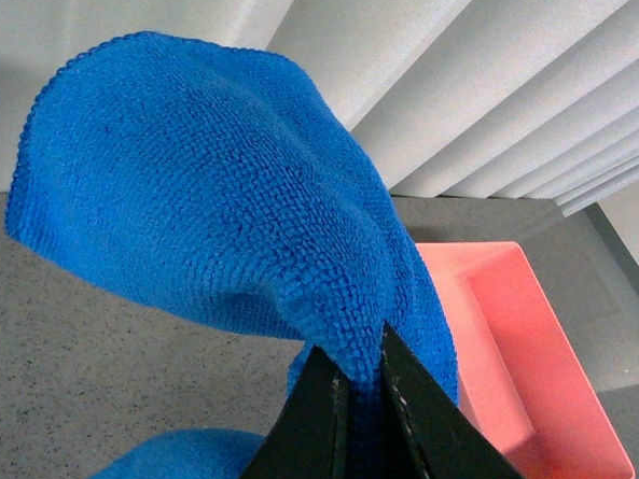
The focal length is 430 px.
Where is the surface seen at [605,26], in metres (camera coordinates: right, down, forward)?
(0.292, -0.218, 0.443)

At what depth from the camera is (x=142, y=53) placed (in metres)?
0.119

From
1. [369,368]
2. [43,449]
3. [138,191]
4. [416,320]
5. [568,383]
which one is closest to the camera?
[369,368]

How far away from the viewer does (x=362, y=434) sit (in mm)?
75

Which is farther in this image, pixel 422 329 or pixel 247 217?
pixel 422 329

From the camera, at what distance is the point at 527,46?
421mm

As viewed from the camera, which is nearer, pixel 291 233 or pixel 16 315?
pixel 291 233

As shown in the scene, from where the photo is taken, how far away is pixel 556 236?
3.095 ft

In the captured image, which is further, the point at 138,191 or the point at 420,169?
the point at 420,169

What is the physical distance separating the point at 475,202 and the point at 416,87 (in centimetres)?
41.2

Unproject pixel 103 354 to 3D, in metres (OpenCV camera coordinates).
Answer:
(-0.178, 0.095, 0.349)

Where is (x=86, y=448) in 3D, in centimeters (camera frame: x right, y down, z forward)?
(-17.1, 15.4, 30.9)

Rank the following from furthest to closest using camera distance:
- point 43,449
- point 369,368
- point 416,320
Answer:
point 43,449, point 416,320, point 369,368

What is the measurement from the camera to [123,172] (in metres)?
0.101

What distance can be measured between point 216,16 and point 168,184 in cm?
23.1

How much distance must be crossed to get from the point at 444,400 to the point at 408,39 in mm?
333

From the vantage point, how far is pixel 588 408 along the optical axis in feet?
1.755

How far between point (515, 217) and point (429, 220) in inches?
11.34

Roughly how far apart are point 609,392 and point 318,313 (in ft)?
2.802

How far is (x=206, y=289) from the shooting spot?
0.091 meters

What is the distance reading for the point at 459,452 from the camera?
0.062 m

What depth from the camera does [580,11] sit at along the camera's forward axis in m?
0.392

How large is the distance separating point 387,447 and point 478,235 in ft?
2.367
